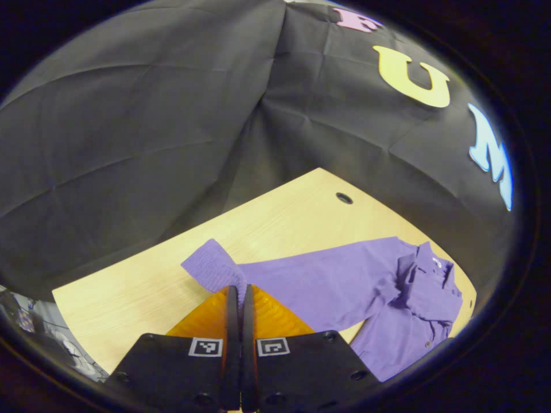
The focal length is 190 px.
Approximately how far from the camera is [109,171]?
0.454 meters

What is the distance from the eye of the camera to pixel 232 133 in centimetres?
87.7

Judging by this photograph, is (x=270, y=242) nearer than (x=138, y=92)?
Yes

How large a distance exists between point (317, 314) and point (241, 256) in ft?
0.490

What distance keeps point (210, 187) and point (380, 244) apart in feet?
2.887

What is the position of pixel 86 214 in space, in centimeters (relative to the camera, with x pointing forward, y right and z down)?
(42.8, -72.6, 3.2)

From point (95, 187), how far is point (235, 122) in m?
0.745

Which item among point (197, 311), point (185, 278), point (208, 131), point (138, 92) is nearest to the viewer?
point (197, 311)

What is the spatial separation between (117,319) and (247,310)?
18.4 centimetres

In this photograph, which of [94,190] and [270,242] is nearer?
[270,242]

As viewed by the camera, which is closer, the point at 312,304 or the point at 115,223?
the point at 312,304

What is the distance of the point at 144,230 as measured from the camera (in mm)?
734

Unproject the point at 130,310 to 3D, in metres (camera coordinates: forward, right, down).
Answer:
(0.132, -0.165, 0.144)

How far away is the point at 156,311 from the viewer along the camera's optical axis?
148mm

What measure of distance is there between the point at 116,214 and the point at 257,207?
2.125 ft

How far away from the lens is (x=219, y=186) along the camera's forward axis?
40.31 inches

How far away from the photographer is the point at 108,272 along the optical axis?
157 mm

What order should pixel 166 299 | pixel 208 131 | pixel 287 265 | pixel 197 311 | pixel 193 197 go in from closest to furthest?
pixel 197 311, pixel 166 299, pixel 287 265, pixel 208 131, pixel 193 197

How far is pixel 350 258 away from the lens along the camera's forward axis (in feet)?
1.015

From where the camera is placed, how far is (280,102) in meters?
0.812

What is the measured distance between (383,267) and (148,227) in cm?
95.4

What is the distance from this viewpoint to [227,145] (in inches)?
35.20

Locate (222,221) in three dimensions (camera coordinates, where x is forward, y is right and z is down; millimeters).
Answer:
(323, -96, 32)
